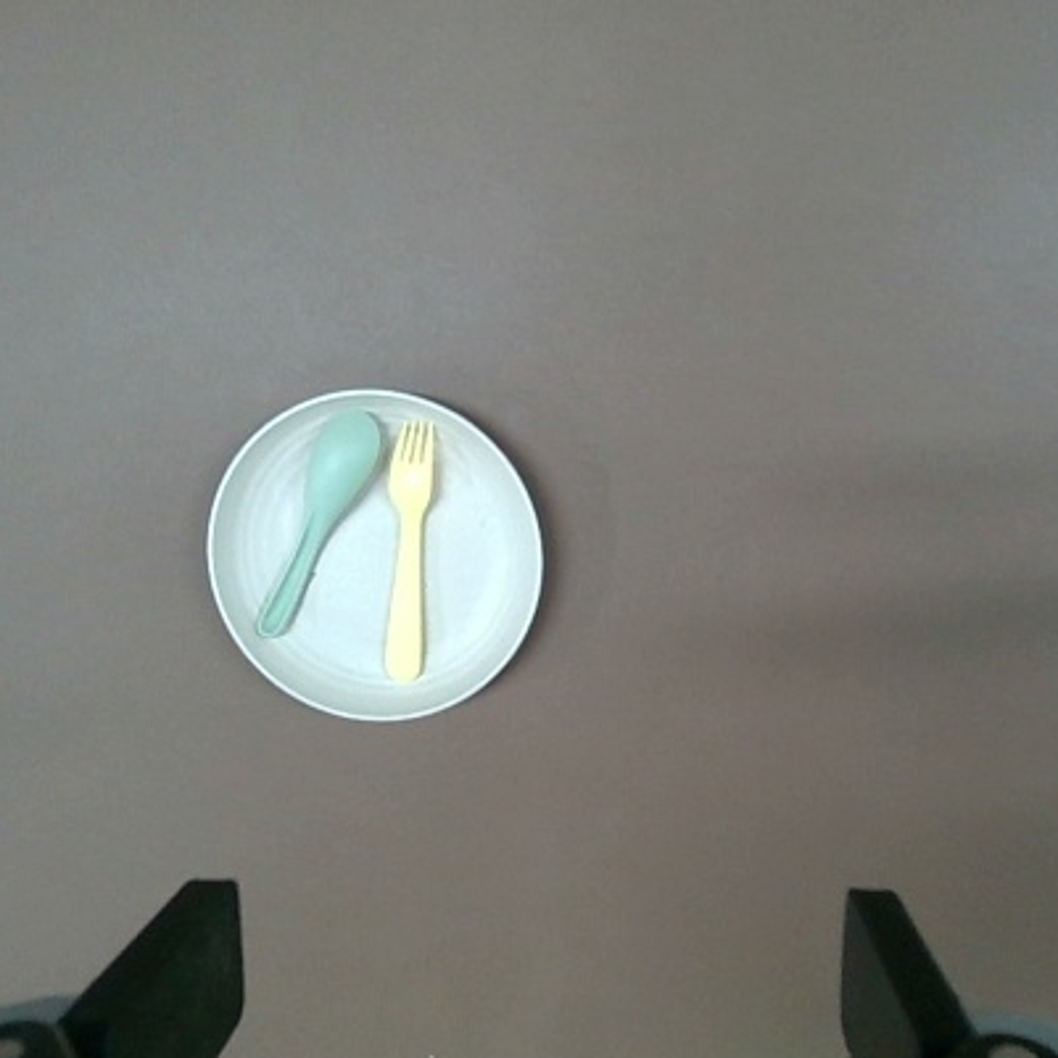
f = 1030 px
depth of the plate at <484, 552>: 62.3 cm
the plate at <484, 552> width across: 20.1 cm
